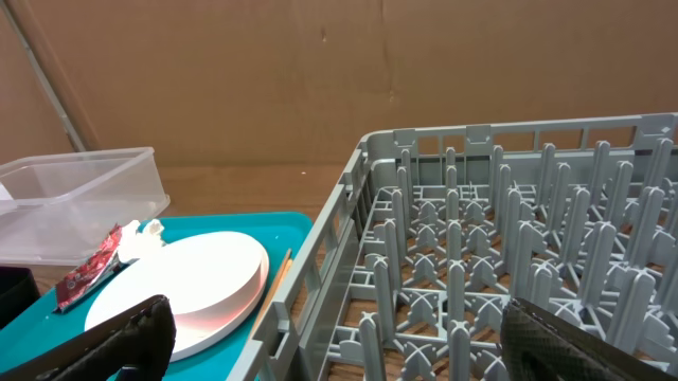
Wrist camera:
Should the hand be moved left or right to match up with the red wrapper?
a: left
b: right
a: left
